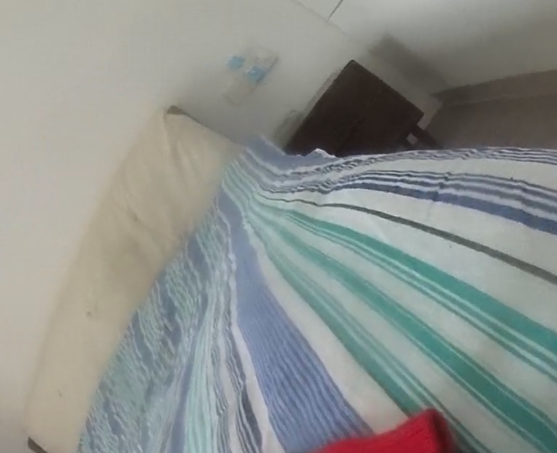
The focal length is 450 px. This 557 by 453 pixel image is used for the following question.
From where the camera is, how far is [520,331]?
11.2cm

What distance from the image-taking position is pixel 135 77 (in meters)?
1.733

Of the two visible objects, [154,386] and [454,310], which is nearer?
[454,310]

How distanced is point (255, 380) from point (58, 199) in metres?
1.746

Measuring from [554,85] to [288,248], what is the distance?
104.2 centimetres

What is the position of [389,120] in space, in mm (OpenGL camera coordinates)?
(365, 380, -1520)

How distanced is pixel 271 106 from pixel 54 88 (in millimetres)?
933

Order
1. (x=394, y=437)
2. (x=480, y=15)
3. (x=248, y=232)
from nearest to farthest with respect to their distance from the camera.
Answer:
1. (x=394, y=437)
2. (x=248, y=232)
3. (x=480, y=15)

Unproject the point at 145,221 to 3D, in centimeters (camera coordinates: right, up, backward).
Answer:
(-50.0, 3.9, -165.9)

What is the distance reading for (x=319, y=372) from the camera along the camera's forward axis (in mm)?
211

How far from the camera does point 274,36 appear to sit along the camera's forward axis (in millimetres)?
1765

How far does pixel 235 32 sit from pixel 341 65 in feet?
1.494

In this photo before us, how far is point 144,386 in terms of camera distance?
4.528 feet

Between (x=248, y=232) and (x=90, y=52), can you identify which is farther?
(x=90, y=52)

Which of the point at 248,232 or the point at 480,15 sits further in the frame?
the point at 480,15

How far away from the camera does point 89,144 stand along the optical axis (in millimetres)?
1749

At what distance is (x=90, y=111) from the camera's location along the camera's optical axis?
1.730m

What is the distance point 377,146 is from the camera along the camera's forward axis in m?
1.517

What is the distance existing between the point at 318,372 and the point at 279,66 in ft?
5.692

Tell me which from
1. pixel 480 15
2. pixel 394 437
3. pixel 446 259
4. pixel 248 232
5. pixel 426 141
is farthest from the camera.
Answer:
pixel 426 141

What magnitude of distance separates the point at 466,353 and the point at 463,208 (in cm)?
6.7

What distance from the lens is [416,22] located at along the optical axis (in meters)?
1.303

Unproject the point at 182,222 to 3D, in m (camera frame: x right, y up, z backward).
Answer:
(-0.356, 0.027, -1.655)
